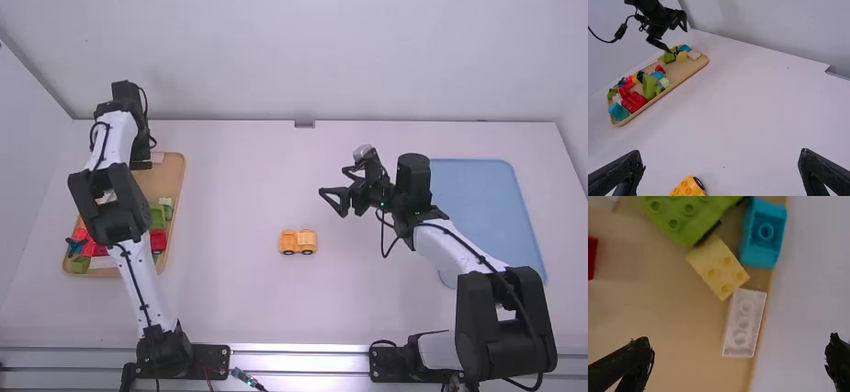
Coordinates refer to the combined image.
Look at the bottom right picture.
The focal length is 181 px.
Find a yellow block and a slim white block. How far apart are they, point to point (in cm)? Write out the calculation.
Yellow block: pixel (717, 267), depth ≈ 14.5 cm
Slim white block: pixel (744, 323), depth ≈ 16.9 cm
Gap across the image ≈ 5.5 cm
Depth gap = 16.9 − 14.5 = 2.4 cm
Total distance = √(gap across the image² + depth gap²) = √(5.5² + 2.4²) = 6.0 cm
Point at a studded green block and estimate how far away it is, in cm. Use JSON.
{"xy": [685, 205], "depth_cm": 13.0}
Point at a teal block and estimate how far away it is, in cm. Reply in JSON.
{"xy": [762, 233], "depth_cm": 15.5}
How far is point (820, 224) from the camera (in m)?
0.20
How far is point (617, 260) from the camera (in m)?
0.14
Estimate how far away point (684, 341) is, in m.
0.17
